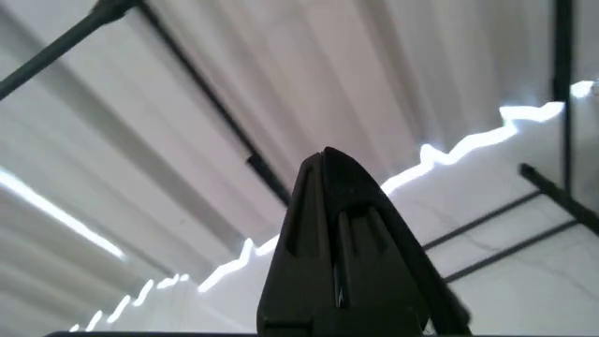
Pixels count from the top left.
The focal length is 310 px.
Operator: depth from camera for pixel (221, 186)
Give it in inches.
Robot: roughly 52.2 in
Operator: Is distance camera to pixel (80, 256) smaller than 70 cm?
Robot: no
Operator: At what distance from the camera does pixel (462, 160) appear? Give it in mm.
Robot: roughly 1297 mm
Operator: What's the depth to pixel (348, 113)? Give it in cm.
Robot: roughly 120.4 cm
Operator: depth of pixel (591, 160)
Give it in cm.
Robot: roughly 103.2 cm
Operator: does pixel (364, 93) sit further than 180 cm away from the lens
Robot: no
